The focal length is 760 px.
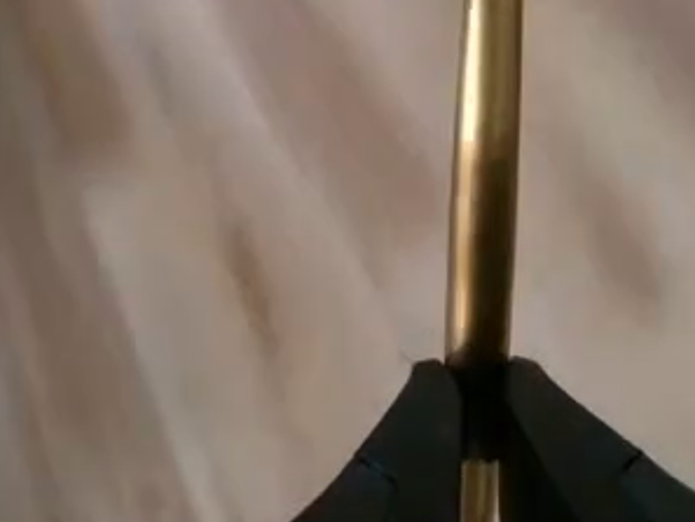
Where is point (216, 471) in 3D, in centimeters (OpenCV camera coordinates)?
(-4.4, 7.2, 26.0)

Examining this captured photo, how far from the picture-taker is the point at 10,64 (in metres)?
0.353

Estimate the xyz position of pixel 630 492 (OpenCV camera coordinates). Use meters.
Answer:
(0.025, 0.021, 0.066)

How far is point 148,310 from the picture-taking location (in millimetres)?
289

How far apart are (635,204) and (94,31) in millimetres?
244

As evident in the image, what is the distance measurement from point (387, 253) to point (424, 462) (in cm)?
19.7

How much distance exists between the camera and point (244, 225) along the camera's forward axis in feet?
0.950

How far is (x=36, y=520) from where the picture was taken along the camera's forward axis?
0.274m

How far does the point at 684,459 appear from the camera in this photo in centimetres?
21.8

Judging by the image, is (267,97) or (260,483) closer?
(260,483)

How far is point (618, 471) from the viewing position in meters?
0.069

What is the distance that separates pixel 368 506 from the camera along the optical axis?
64 mm

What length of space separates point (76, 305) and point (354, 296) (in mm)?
112

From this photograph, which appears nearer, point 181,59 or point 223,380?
point 223,380

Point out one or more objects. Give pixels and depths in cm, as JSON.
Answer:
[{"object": "thin golden-yellow utensil", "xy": [483, 122], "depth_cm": 9.6}]

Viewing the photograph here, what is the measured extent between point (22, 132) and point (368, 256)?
0.560 ft

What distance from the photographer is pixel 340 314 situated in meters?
0.266
